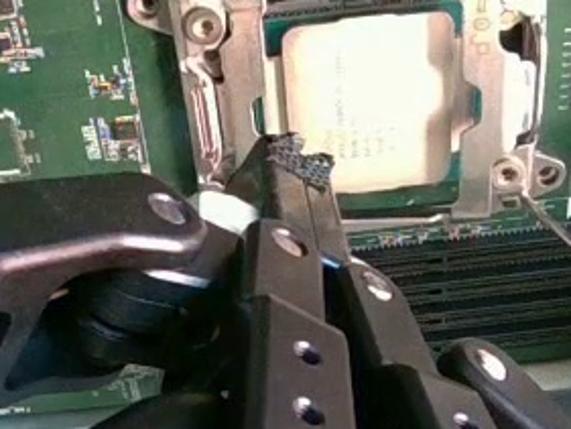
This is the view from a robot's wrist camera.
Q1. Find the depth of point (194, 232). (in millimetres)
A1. 112 millimetres.

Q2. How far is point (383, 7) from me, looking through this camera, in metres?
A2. 0.183 metres.

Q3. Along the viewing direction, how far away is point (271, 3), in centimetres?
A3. 18.2 centimetres.

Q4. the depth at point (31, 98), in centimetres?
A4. 19.1 centimetres.

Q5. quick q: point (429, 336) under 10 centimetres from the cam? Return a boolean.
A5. False

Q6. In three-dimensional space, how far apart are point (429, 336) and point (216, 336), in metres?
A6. 0.138 metres.

